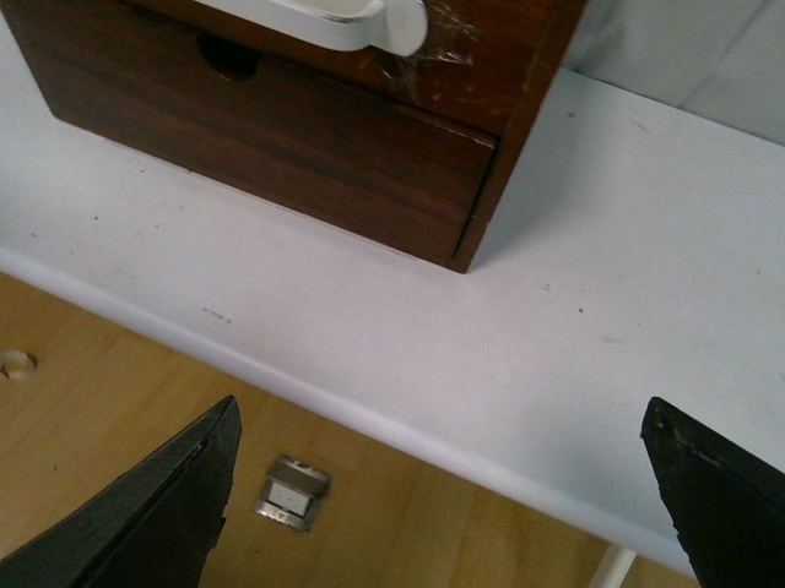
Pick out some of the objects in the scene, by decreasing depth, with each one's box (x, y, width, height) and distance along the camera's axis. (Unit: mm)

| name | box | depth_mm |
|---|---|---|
| beige ring | [0, 350, 36, 30] | 1048 |
| dark wooden drawer box | [0, 0, 583, 271] | 282 |

